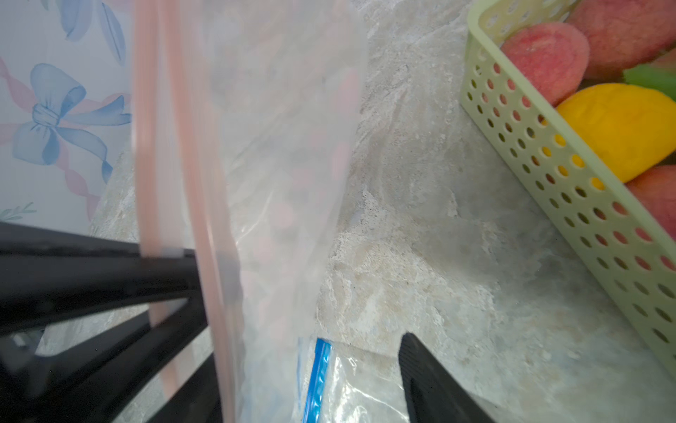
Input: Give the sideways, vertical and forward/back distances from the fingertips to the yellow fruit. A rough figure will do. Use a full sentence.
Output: Your fingertips get to the yellow fruit if you move the hand 173 mm to the right, 72 mm up and 96 mm forward.
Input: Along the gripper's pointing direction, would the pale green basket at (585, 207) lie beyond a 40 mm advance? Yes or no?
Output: yes
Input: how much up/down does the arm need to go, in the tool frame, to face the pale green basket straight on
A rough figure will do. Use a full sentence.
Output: Viewed through the wrist-mounted camera, the pale green basket is displaced vertically from the gripper's boresight by 23 mm up.
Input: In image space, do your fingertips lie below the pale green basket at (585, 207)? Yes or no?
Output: Yes.
